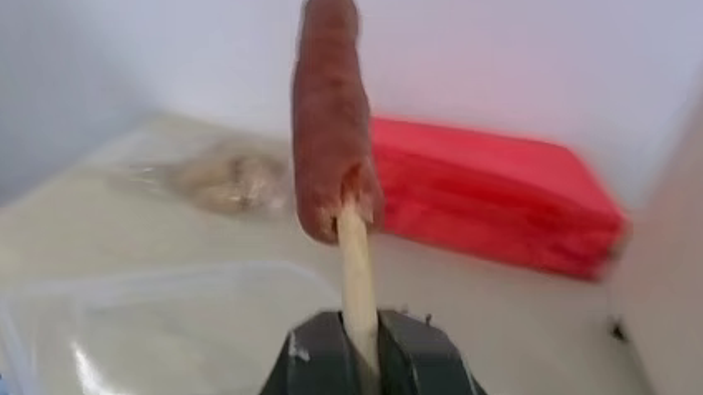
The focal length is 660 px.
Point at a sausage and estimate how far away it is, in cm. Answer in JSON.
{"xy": [335, 171], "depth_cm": 12.0}
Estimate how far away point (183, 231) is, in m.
0.444
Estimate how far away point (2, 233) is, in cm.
40.0
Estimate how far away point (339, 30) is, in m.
0.157
